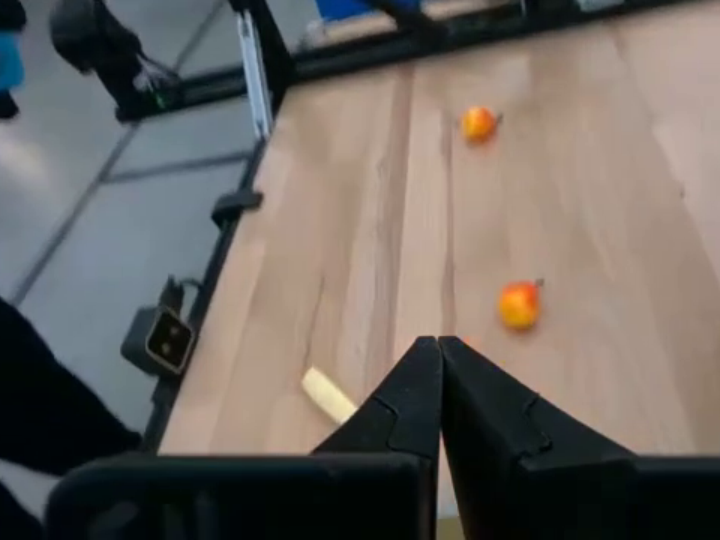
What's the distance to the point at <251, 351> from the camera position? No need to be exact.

0.42 metres

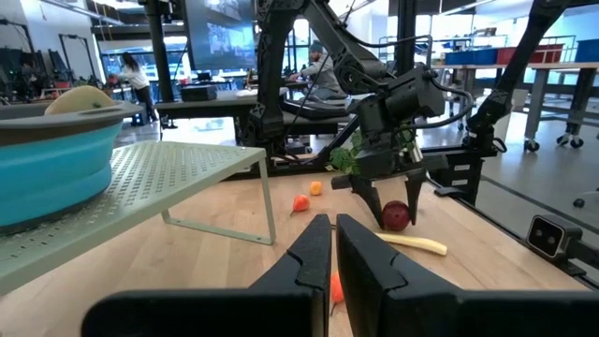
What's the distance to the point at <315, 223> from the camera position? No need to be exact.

0.10 metres

